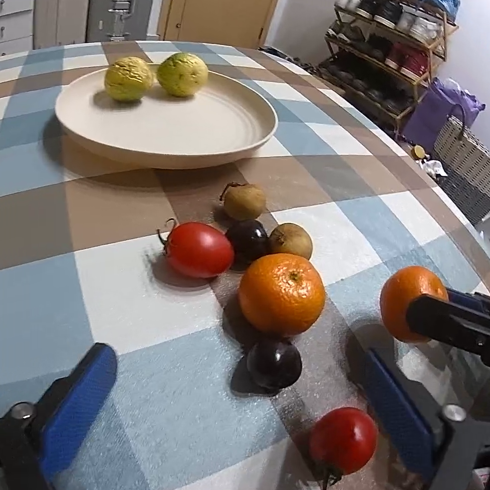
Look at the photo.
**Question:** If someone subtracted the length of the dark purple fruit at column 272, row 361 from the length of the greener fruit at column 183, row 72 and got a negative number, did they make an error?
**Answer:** yes

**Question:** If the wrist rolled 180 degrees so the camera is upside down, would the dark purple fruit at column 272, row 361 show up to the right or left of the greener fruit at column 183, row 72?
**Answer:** left

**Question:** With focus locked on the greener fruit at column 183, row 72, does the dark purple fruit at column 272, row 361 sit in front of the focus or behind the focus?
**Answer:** in front of the focus

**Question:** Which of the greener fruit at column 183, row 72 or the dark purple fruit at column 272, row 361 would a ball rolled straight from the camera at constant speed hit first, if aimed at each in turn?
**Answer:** the dark purple fruit

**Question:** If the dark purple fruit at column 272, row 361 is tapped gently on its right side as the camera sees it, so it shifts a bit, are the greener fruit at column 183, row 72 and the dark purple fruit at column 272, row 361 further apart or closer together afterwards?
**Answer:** closer together

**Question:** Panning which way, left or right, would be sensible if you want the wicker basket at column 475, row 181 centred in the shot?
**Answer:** right

